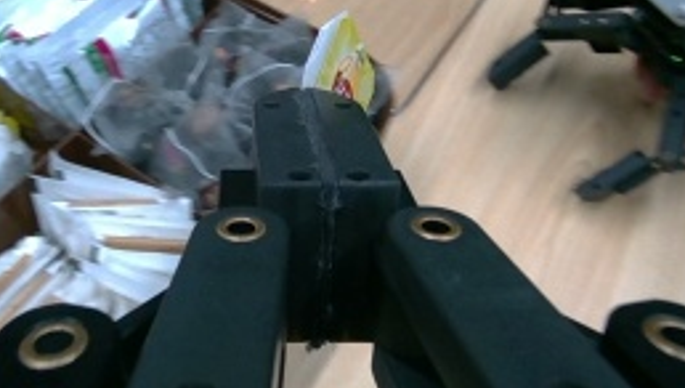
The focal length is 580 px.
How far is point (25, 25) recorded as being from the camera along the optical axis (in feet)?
0.98

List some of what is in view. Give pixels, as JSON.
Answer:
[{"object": "small yellow sachet", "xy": [341, 62]}]

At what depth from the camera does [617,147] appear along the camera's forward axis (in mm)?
386

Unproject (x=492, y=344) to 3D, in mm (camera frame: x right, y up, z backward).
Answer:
(15, -15, -61)

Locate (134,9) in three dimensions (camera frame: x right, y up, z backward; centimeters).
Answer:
(-12.0, 10.7, -31.4)

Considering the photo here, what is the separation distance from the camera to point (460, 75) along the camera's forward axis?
403mm

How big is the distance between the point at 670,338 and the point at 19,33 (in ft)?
1.08

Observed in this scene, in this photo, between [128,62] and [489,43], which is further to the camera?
[489,43]

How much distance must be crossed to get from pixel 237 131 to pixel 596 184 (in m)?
0.20

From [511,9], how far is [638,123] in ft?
0.41

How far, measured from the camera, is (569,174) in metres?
0.37

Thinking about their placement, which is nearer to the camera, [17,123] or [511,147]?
[17,123]

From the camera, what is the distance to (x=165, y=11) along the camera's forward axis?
0.31 m

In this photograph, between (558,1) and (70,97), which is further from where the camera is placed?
(558,1)

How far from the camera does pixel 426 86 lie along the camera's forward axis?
392mm

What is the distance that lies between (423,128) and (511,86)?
7.7 centimetres

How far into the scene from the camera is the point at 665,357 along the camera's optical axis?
0.06m

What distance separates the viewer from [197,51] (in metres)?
0.30
